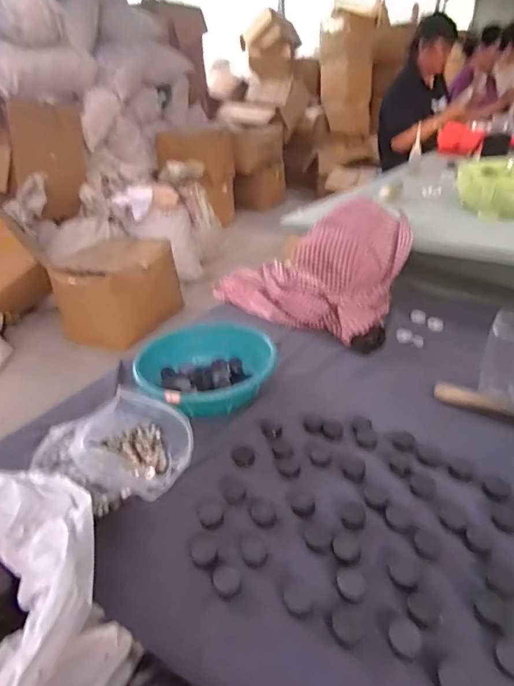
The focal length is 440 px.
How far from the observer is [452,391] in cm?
76.8

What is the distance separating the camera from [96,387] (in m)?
0.861

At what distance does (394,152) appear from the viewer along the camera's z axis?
2.389 m

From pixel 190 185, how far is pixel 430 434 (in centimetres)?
245.5

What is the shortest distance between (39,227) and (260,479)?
2.152 metres

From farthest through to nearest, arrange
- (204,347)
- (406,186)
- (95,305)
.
(95,305) → (406,186) → (204,347)

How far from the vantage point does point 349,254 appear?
3.428 feet

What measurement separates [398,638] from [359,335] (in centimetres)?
58.0

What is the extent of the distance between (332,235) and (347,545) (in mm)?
725

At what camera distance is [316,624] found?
491mm

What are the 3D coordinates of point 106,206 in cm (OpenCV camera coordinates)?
(-84.3, -76.1, 249.8)

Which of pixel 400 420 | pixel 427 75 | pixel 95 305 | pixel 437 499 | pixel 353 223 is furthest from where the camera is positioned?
pixel 427 75

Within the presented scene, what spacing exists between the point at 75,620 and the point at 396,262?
87.6 cm

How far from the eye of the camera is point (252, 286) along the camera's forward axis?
1154mm

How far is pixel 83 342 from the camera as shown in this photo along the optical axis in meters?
2.008

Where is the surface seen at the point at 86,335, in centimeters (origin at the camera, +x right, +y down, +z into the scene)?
(-77.0, -3.3, 199.7)

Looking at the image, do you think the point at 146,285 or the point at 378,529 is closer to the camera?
the point at 378,529

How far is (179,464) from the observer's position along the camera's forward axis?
667mm

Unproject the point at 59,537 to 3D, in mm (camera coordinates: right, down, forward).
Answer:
(-226, 223, 501)

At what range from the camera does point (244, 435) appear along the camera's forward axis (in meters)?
0.734

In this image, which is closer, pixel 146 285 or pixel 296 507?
pixel 296 507

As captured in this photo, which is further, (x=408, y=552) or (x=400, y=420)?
(x=400, y=420)

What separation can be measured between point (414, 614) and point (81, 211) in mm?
2611
